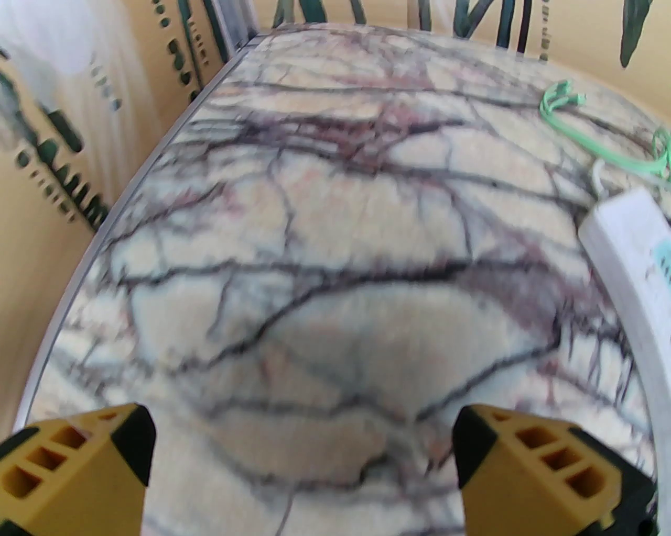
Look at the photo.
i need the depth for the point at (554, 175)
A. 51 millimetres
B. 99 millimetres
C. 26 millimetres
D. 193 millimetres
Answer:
D.
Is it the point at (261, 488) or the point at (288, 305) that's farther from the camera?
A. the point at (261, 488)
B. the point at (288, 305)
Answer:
B.
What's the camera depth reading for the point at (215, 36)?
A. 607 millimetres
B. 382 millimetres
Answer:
B.
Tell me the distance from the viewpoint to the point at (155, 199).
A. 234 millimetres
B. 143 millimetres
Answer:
A.
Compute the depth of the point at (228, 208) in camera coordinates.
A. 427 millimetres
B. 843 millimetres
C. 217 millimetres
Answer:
C.
